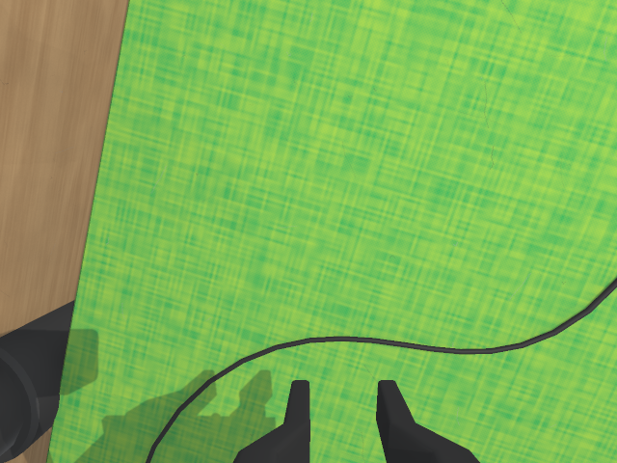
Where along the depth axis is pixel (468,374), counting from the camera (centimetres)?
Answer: 23.6 cm
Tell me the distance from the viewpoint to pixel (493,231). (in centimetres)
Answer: 22.0 cm
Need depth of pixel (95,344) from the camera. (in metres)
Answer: 0.255 m
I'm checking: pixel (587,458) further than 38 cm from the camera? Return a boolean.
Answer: false
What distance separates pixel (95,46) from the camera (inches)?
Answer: 10.1 in
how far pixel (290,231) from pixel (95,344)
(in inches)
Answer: 5.8 in
